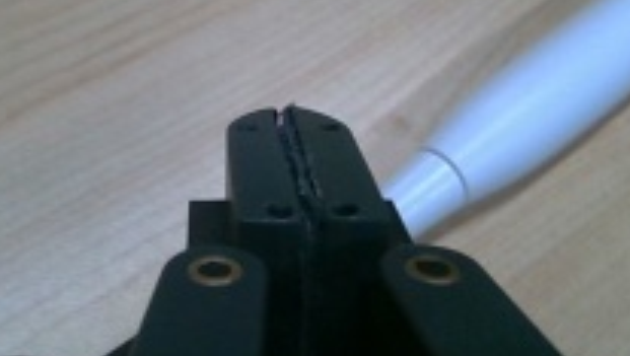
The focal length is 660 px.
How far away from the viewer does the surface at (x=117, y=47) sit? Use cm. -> ~16.4 cm
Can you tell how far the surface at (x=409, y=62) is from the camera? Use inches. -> ~7.3 in
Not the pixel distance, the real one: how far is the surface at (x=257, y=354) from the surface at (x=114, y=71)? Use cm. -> ~11.8 cm
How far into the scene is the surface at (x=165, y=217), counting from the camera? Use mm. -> ~151 mm
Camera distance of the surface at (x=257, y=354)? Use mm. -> ~61 mm
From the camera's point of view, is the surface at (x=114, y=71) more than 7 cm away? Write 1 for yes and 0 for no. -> 1
